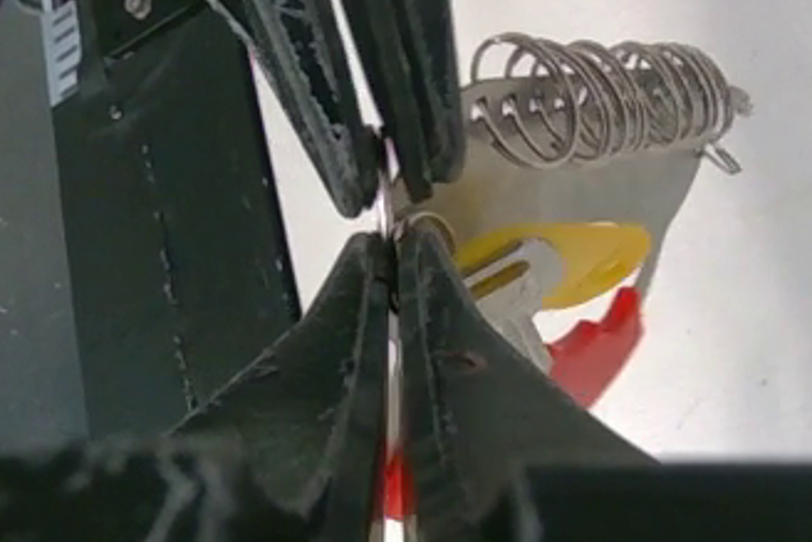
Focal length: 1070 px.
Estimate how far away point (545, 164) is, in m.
0.167
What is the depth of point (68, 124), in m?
0.564
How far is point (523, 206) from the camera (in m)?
0.171
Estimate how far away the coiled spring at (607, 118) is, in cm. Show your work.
Physical size ~ 2.0 cm
Edges: (605, 159), (612, 48)
Size in the image = sqrt((612 - 605)**2 + (159 - 48)**2) = 111 px
Distance = focal length * physical size / size in the image = 1070 * 2.0 / 111 = 19.3 cm
